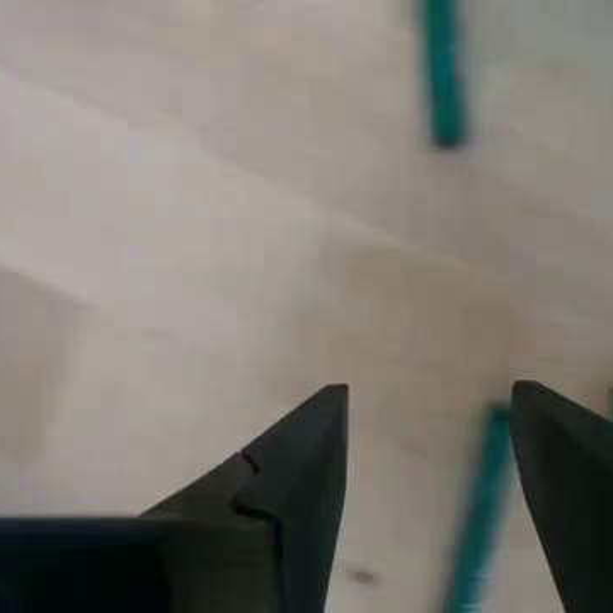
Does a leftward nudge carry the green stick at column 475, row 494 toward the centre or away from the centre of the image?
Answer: toward the centre
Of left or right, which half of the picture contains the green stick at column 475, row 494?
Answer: right
